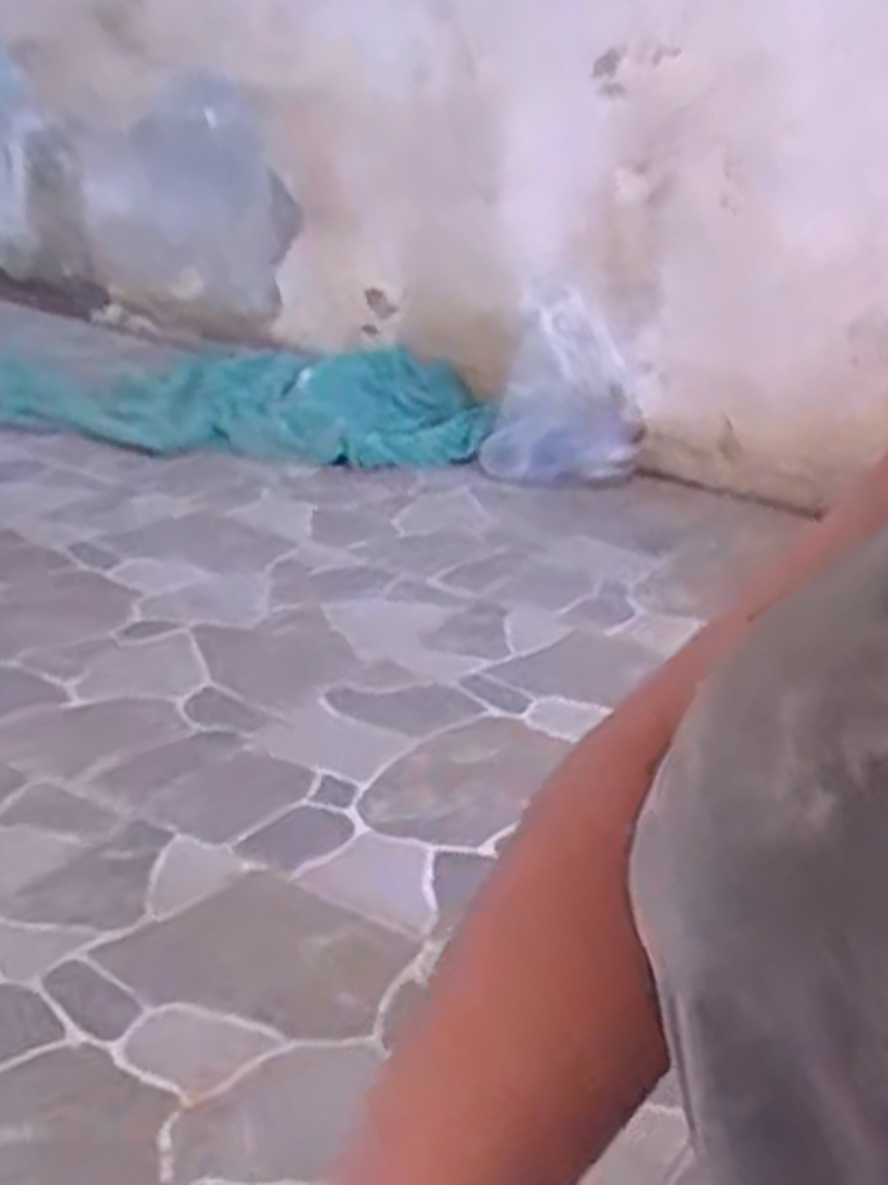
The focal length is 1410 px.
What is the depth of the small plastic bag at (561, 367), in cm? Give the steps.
Edge pixels: (553, 276), (553, 483)
Actual span ≈ 20.5 cm
Span in pixels = 483 - 276 = 207 px
Depth = focal length × actual span / span in pixels = 1410 × 20.5 / 207 = 139.6 cm
